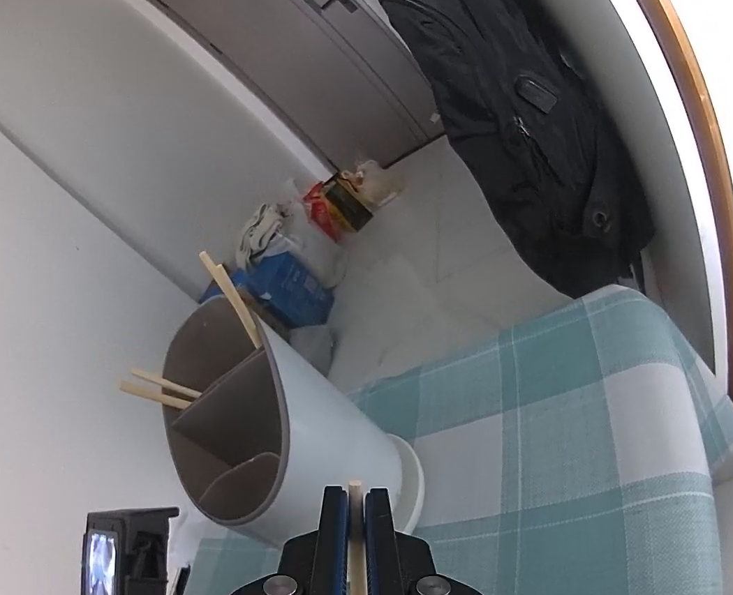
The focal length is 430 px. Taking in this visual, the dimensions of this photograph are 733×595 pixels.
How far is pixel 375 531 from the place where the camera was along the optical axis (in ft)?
0.287

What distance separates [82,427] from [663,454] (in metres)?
1.227

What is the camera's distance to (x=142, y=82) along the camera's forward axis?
1728 mm

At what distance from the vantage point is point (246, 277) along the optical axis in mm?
1369

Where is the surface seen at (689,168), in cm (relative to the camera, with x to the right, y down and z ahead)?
(20.3, -9.6, 21.2)

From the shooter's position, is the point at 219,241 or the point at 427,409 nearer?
the point at 427,409

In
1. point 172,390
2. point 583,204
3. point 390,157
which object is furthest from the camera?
point 390,157

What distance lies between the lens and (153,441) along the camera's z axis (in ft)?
3.583

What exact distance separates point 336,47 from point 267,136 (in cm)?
65.9

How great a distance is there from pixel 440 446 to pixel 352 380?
92.5 centimetres

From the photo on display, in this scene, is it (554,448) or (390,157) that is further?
(390,157)

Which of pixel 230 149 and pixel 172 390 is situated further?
pixel 230 149

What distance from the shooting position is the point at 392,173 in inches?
93.85

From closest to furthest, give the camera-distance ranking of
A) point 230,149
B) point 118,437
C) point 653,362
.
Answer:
1. point 653,362
2. point 118,437
3. point 230,149

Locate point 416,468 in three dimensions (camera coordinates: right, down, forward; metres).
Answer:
(0.033, 0.111, 0.264)

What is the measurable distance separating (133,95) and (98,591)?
2.083 m

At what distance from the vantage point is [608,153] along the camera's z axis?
0.354 m

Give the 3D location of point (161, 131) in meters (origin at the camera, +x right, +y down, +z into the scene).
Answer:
(-0.901, -0.798, 1.702)

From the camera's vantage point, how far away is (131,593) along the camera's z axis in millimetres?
148

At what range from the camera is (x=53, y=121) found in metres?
1.242

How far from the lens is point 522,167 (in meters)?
0.381

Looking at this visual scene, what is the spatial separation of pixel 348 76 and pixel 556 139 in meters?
2.226

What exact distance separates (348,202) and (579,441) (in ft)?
6.167
